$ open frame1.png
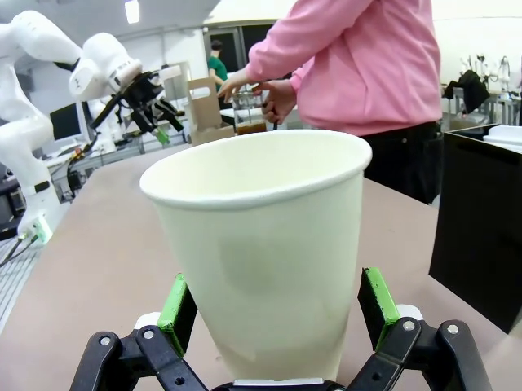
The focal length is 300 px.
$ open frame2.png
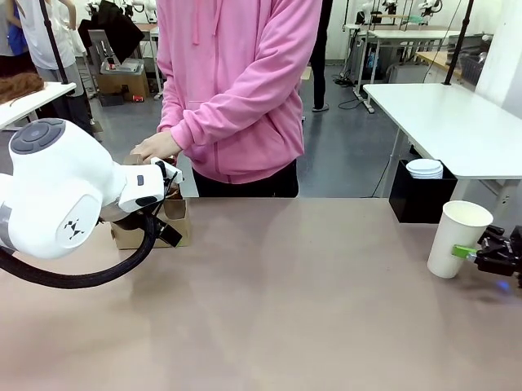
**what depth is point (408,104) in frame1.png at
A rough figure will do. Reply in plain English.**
I'd estimate 51 centimeters.

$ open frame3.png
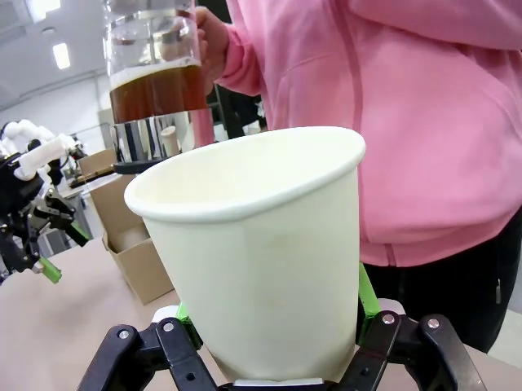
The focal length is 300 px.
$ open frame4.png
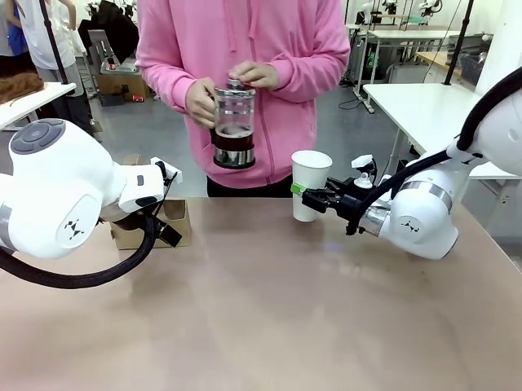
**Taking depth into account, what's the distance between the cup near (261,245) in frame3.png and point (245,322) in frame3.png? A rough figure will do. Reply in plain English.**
About 3 centimeters, straight-line.

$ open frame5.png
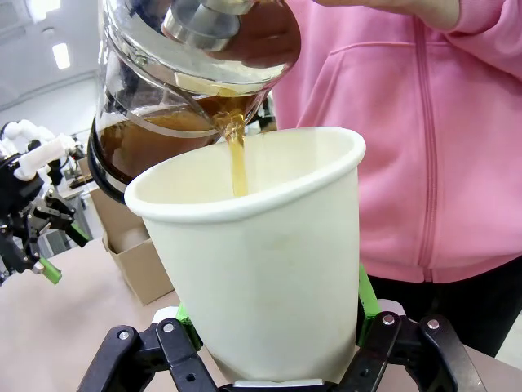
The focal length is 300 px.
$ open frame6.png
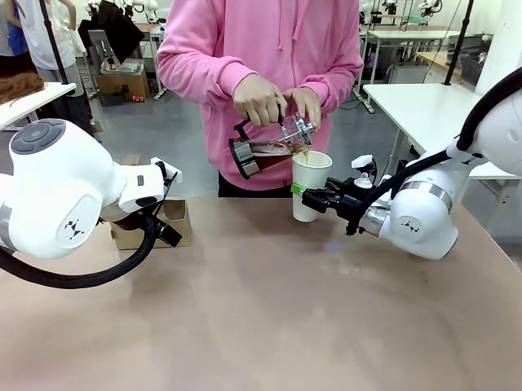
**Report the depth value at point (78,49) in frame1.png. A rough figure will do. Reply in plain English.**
About 68 centimeters.

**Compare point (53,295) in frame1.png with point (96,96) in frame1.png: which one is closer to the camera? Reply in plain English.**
Point (53,295) in frame1.png is nearer.

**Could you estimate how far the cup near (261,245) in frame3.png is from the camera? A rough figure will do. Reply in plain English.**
About 7 centimeters.

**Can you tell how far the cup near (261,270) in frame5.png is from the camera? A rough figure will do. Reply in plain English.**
That's 8 centimeters.

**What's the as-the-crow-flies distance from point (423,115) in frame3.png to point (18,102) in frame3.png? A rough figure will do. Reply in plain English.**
I'd say 655 centimeters.

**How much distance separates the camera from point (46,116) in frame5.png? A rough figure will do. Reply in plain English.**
The camera is 456 centimeters from point (46,116) in frame5.png.

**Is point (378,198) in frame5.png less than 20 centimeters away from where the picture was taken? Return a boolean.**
false

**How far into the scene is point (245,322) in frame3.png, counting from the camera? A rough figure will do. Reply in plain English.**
Close to 8 centimeters.

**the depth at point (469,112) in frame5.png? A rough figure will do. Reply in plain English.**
It's roughly 22 centimeters from the lens.

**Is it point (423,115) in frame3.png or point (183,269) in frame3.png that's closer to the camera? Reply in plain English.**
Point (183,269) in frame3.png.

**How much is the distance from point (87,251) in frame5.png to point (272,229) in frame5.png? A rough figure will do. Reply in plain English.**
Around 74 centimeters, point to point.

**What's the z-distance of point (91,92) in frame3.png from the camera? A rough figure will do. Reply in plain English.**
Depth: 497 centimeters.

